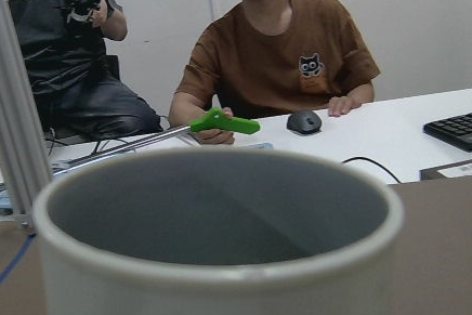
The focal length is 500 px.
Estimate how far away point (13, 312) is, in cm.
52.9
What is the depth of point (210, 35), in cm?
149.3
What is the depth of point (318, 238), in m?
0.154
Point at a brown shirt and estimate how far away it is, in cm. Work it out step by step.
Pixel: (261, 76)
Edges: (182, 80), (359, 35)
Span in pixels = sqrt((359 - 182)^2 + (80 - 35)^2) = 183 px
True span: about 53.2 cm
Distance = focal length * true span / span in pixels = 500 * 53.2 / 183 = 145.4 cm
